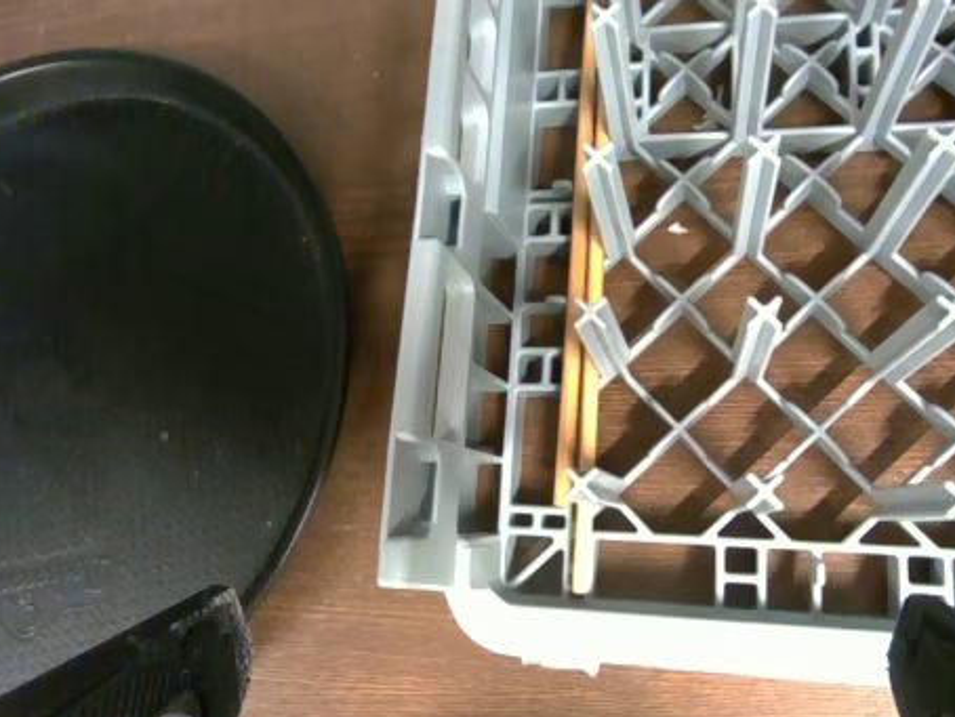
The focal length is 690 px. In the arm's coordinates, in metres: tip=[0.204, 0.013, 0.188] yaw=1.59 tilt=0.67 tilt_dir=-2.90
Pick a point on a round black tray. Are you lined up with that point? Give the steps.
Round black tray: at (125, 303)
Spot straight below the gripper: (649, 562)
Offset right in the image ≈ -0.274 m
Offset up in the image ≈ 0.126 m
Image right, in the arm's axes = (cos(yaw), sin(yaw)) = (cos(1.59), sin(1.59)) = (-0.019, 1.000)
Image up, in the arm's axes = (-sin(yaw), cos(yaw)) = (-1.000, -0.019)
Move = offset right × image right + offset up × image up = -0.274 × (-0.019, 1.000) + 0.126 × (-1.000, -0.019) = (-0.121, -0.276) m
New position = tip + move = (0.204, 0.013) + (-0.121, -0.276) = (0.083, -0.263) m
Distance to move = √((-0.121)² + (-0.276)²) = 0.301 m
Lined up (within 0.02 m)? 0.301 ≥ 0.02, so no
